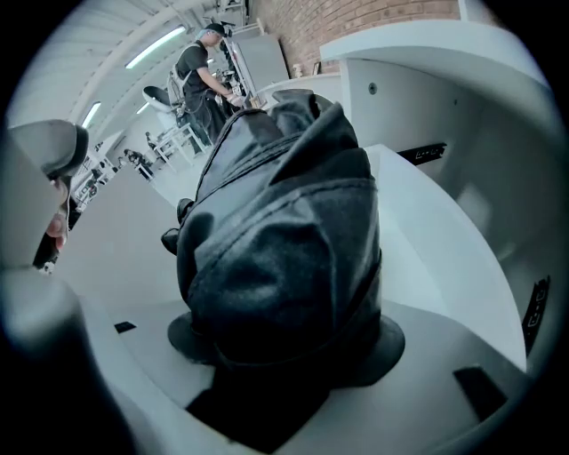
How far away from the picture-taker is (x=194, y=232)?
93 millimetres

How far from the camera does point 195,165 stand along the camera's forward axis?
2.292 metres
